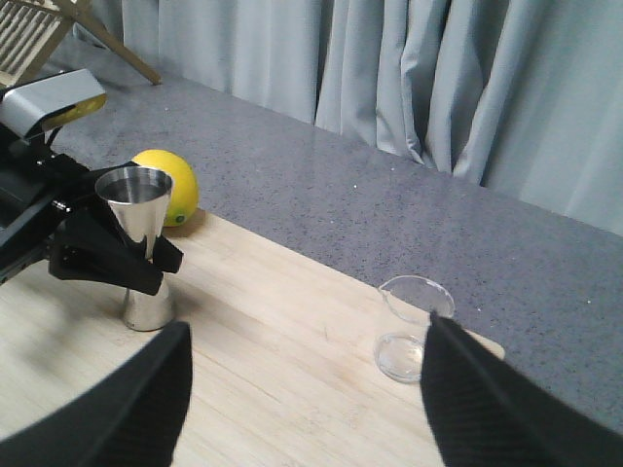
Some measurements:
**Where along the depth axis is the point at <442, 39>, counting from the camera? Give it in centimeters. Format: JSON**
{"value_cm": 61.9}

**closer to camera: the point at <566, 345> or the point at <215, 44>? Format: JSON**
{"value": "point at <566, 345>"}

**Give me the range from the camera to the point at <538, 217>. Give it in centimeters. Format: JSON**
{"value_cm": 61.0}

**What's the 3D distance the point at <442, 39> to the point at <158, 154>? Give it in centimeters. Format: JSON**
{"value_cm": 39.2}

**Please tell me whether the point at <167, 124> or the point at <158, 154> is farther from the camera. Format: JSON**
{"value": "point at <167, 124>"}

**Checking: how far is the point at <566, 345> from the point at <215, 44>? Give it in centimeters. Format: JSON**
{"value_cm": 73.3}

